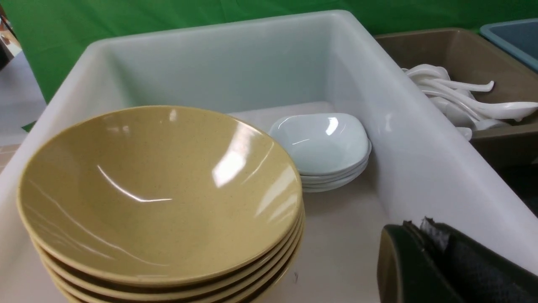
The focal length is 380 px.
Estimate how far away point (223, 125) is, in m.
0.40
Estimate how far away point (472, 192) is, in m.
0.29
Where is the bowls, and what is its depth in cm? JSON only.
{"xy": [160, 190], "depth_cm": 38.4}
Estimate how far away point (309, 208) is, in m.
0.47
